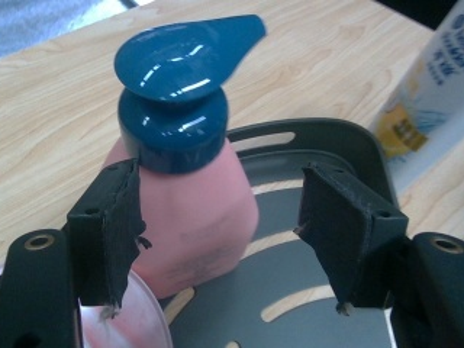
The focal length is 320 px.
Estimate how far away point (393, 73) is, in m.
0.319
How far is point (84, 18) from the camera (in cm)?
142.1
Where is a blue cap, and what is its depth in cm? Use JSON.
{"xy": [176, 61], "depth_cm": 9.3}
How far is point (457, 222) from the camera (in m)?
0.228
